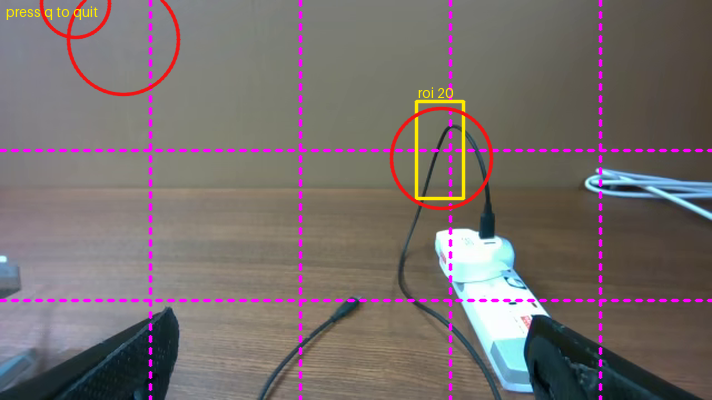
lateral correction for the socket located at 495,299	Right.
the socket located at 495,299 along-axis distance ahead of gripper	7.5 inches.
